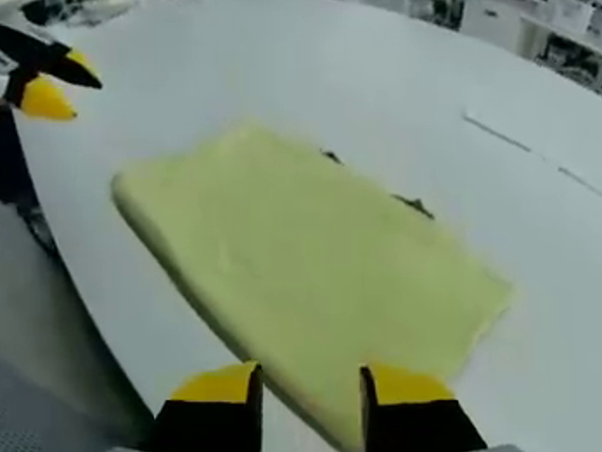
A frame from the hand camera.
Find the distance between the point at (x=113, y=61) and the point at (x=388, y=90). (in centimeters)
61.8 centimetres.
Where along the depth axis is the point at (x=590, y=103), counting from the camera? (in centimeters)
67.7 centimetres.
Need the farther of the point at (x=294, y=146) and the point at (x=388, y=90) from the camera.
The point at (x=388, y=90).
